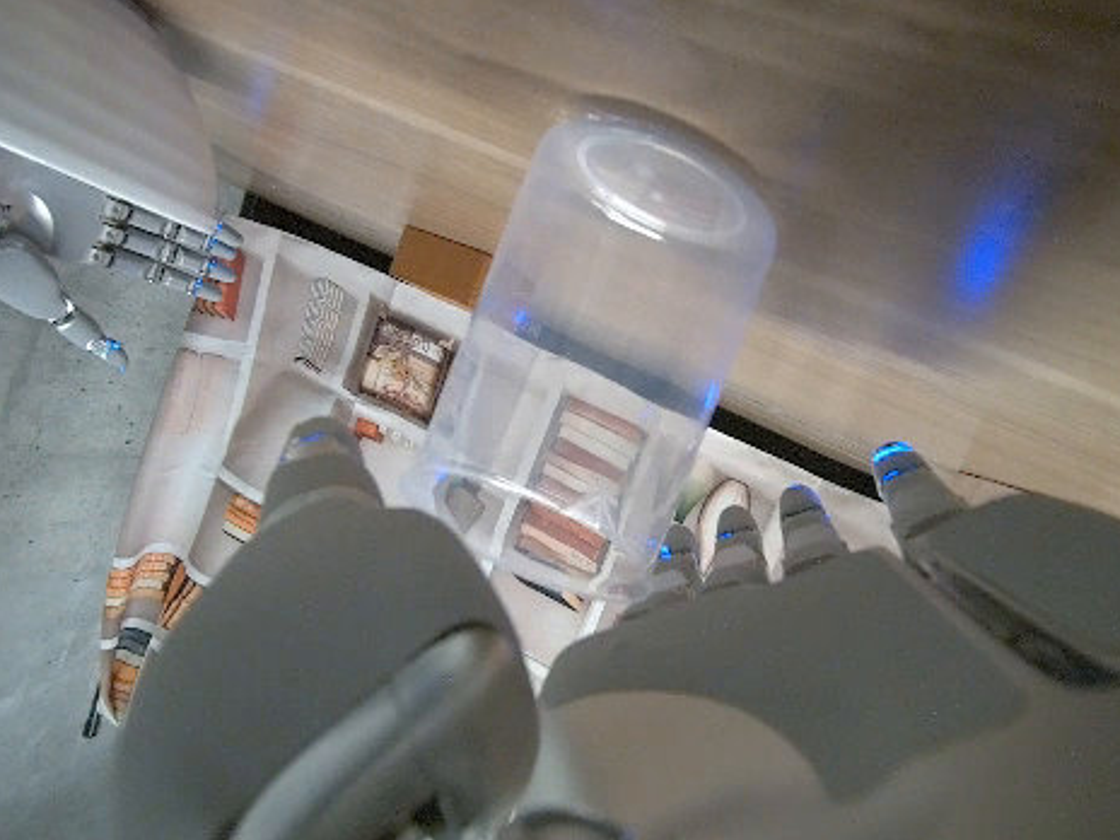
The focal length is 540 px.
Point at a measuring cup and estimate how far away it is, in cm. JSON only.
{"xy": [607, 307], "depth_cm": 13.1}
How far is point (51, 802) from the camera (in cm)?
117.0
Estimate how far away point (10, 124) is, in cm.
16.7
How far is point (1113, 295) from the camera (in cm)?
10.2
